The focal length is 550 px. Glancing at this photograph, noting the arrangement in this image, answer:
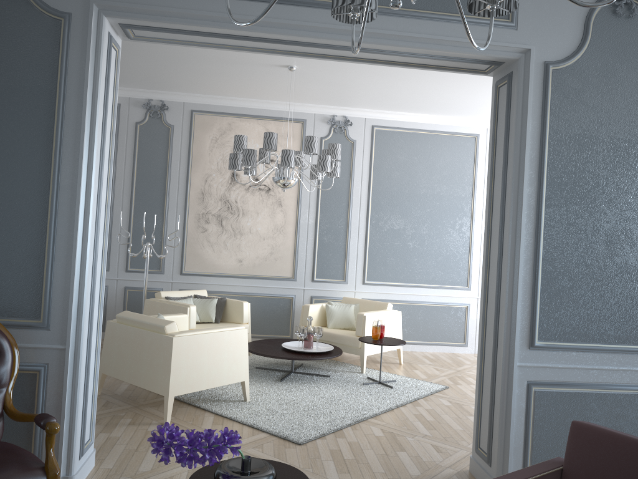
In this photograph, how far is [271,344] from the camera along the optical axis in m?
5.06

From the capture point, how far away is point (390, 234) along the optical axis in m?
6.40

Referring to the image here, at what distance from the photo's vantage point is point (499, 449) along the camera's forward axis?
2.74 metres

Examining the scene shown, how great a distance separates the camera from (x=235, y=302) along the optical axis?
18.4 feet

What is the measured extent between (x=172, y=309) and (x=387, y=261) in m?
2.52

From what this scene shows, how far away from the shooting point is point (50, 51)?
2514mm

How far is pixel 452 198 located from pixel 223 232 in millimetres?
2686

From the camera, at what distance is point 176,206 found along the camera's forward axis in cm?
614

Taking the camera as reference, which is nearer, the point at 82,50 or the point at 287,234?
the point at 82,50

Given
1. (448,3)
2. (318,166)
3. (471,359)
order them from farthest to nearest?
(471,359), (318,166), (448,3)

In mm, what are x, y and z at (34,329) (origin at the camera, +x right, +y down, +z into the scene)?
(-1286, 448, 2497)

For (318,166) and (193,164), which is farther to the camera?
(193,164)

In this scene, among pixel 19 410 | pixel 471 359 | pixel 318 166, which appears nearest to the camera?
pixel 19 410

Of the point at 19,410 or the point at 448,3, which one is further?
the point at 448,3

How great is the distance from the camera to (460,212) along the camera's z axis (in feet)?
21.3

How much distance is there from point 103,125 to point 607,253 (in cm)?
257

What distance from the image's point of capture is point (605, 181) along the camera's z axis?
9.21ft

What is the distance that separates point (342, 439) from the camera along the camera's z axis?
11.2 feet

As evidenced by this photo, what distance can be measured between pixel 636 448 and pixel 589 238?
1243mm

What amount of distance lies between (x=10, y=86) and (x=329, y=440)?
258 cm

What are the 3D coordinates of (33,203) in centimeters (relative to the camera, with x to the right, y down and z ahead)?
(-129, -12, 250)

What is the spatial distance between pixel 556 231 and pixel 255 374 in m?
2.99

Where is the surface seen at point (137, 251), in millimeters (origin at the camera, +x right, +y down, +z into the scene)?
(-1998, 233, 6078)
